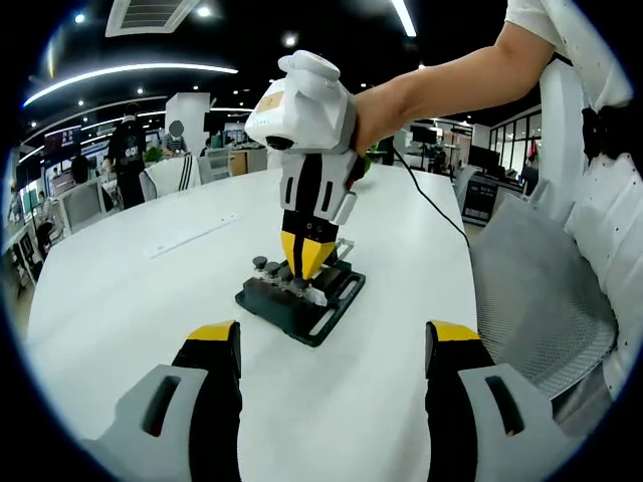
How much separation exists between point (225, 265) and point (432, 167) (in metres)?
4.90

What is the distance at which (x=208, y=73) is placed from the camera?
3531mm

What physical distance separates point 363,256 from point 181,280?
335mm

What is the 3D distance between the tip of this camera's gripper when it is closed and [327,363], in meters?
0.11

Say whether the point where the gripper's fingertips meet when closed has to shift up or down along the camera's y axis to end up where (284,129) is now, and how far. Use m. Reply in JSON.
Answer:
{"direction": "up", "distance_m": 0.131}

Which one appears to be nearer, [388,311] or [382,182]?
[388,311]

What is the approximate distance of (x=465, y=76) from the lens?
13.3 centimetres

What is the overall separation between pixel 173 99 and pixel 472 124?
8880mm

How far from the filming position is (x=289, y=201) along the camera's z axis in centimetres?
21.6

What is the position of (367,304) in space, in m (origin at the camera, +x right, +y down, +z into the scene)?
(0.052, 0.097, 0.278)

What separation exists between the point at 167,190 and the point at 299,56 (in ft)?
3.62

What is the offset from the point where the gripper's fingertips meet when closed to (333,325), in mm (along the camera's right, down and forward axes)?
(1, 52, 123)

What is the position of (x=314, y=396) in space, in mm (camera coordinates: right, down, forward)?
(-13, 152, 156)

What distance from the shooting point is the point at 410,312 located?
26.1cm

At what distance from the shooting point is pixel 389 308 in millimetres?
271

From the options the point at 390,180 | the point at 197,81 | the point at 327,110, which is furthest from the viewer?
the point at 197,81

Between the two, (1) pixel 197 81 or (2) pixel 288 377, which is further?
(1) pixel 197 81

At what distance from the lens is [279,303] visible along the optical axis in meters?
0.21

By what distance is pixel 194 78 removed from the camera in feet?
11.54

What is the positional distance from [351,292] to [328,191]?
166mm

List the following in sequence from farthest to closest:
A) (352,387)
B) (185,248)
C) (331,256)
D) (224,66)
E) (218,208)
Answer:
(224,66) > (218,208) > (185,248) > (331,256) > (352,387)

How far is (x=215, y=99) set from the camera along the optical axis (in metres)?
4.89

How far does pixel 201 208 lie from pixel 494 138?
6.98 metres

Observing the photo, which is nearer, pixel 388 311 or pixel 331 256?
pixel 388 311

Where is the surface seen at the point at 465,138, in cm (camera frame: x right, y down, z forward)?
(397.9, -279.6, 480.3)

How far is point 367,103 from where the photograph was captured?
16.7 cm

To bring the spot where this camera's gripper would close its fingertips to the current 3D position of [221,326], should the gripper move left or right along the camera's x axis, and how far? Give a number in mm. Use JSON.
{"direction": "left", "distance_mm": 59}
